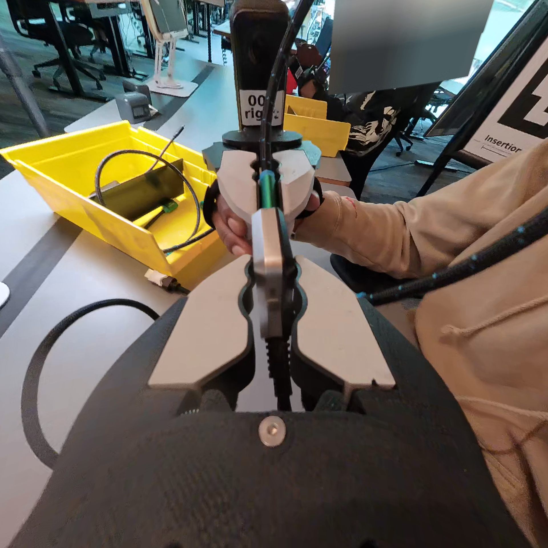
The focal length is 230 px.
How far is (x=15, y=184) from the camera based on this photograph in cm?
43.7

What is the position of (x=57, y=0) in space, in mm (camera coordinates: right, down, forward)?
(-1945, -2450, 2063)

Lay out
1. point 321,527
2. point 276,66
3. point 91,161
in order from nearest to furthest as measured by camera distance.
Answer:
point 321,527 → point 276,66 → point 91,161

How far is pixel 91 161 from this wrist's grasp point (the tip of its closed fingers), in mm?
489

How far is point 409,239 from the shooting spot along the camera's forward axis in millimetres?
368

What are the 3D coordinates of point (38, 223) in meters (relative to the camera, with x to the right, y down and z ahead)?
(-0.397, -0.085, 0.387)

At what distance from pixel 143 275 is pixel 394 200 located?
2.404m

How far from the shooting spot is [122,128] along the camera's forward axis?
1.485ft

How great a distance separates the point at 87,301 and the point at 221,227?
261 mm

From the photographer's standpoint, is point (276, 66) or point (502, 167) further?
point (502, 167)

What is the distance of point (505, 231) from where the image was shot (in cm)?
27.2

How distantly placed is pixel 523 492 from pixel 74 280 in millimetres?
601

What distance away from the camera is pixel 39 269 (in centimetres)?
33.4

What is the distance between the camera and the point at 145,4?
66.7 cm

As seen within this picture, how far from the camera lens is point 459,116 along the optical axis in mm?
694

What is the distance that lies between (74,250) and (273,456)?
45.7 cm

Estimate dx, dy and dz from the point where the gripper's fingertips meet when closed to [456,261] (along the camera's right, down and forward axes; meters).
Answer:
(0.261, -0.009, 0.185)

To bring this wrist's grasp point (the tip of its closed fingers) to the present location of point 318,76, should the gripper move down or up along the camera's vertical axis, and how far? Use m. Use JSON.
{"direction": "up", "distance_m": 0.677}

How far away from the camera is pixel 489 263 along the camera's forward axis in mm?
73

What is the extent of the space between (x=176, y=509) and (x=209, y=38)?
8.919 feet

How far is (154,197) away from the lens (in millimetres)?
430

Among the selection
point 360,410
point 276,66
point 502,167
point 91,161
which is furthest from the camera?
point 91,161

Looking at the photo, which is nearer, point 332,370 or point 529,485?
point 332,370

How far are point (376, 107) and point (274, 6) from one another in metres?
0.820

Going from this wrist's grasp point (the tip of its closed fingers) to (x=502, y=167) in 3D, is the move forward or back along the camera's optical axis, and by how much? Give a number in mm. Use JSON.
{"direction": "forward", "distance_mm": 158}

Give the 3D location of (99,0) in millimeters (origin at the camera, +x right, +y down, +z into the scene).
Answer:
(-1558, -2444, 2056)
